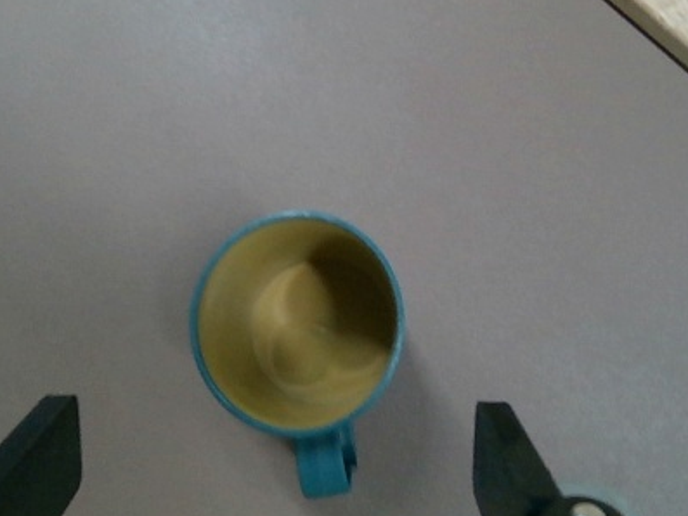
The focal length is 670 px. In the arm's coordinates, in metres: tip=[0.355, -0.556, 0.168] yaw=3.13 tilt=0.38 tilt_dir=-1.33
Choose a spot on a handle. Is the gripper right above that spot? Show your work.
Handle: at (324, 457)
Going straight down, the gripper lands at: (315, 417)
Gap right in the image ≈ 0.002 m
Gap up in the image ≈ -0.015 m
Image right, in the arm's axes = (cos(yaw), sin(yaw)) = (cos(3.13), sin(3.13)) = (-1.000, 0.012)
Image up, in the arm's axes = (-sin(yaw), cos(yaw)) = (-0.012, -1.000)
Move = gap right * image right + gap up * image up = 0.002 * (-1.000, 0.012) + (-0.015) * (-0.012, -1.000) = (-0.002, 0.015) m
Target = tip + move = (0.355, -0.556) + (-0.002, 0.015) = (0.353, -0.541) m
Distance to move = sqrt((-0.002)^2 + 0.015^2) = 0.015 m
Lined up (within 0.02 m)? 0.015 < 0.02, so yes
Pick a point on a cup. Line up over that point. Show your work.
Cup: at (298, 307)
Going straight down, the gripper lands at: (315, 417)
Gap right in the image ≈ -0.019 m
Gap up in the image ≈ 0.049 m
Image right, in the arm's axes = (cos(yaw), sin(yaw)) = (cos(3.13), sin(3.13)) = (-1.000, 0.012)
Image up, in the arm's axes = (-sin(yaw), cos(yaw)) = (-0.012, -1.000)
Move = gap right * image right + gap up * image up = -0.019 * (-1.000, 0.012) + 0.049 * (-0.012, -1.000) = (0.018, -0.049) m
Target = tip + move = (0.355, -0.556) + (0.018, -0.049) = (0.373, -0.605) m
Distance to move = sqrt(0.018^2 + (-0.049)^2) = 0.052 m
Already lined up (within 0.02 m)? 0.052 >= 0.02, so no
